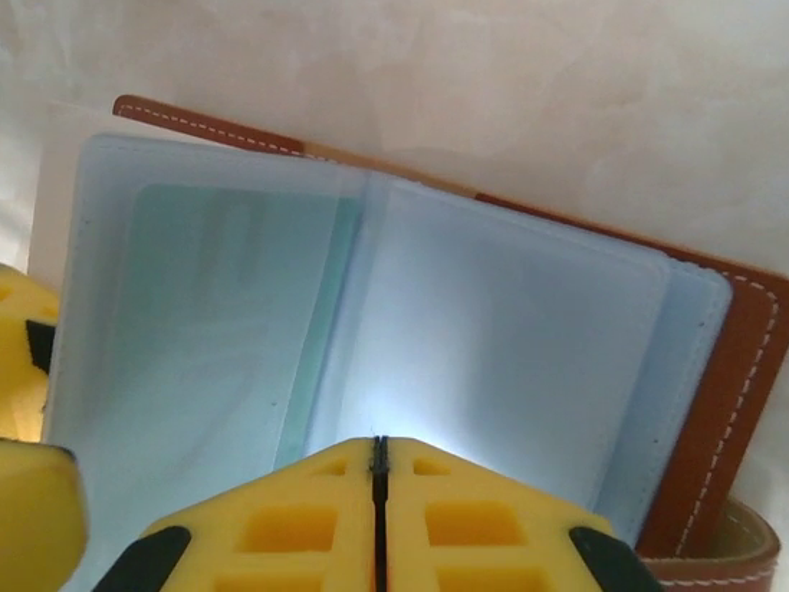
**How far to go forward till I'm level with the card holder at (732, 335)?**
0.5 inches

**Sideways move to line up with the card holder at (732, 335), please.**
right 2.4 inches

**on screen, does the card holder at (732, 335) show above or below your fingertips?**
above

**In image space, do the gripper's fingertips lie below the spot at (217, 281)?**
yes

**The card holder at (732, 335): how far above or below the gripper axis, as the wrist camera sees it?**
up 0.7 inches

